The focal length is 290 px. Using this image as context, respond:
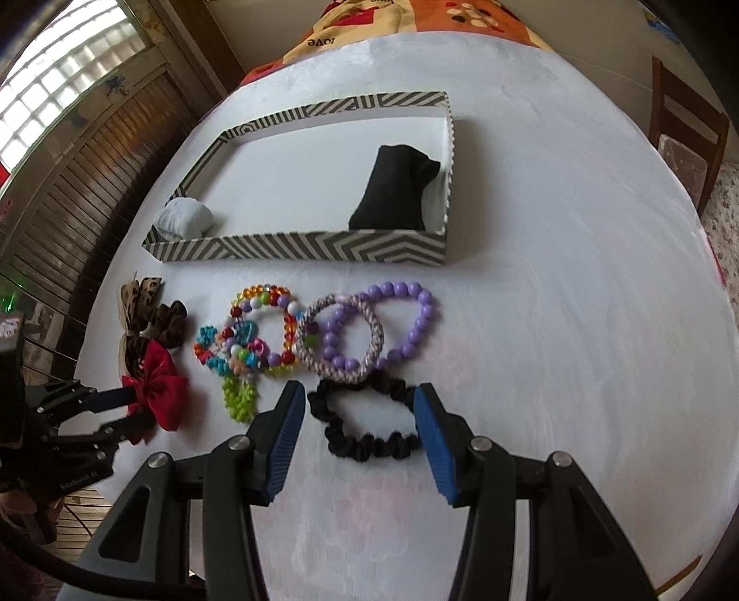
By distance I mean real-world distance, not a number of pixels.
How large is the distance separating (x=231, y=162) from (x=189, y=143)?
0.792ft

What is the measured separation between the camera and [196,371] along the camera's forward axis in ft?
0.681

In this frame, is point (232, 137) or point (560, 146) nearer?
point (560, 146)

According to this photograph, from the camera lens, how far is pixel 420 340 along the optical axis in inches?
6.78

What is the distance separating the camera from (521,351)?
0.153 m

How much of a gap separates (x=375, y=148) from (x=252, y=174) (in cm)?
15.5

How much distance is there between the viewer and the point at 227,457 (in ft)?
0.223

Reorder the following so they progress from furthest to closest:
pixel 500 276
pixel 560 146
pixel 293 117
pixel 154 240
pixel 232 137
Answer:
pixel 232 137 > pixel 293 117 > pixel 154 240 > pixel 560 146 > pixel 500 276

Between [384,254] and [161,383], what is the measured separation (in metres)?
0.205

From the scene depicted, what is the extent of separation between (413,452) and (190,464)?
12.0 cm

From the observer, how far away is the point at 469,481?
65 mm

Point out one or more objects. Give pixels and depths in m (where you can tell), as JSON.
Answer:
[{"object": "pale blue scrunchie", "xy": [183, 222], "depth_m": 0.248}, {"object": "black scrunchie", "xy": [364, 430], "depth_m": 0.158}, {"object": "wooden chair", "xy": [683, 138]}, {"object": "white round table", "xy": [554, 323], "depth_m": 0.153}, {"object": "striped tray", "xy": [295, 247], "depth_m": 0.201}, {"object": "orange patterned cloth", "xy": [415, 23]}]

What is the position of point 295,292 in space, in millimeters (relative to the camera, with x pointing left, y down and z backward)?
(46, -18, -211)

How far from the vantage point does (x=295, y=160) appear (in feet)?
0.948

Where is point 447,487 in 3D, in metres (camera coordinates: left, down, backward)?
(-0.027, 0.050, -0.069)

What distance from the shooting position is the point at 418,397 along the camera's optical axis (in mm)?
116

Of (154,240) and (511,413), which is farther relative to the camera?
(154,240)

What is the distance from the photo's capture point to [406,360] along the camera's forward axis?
0.170 meters
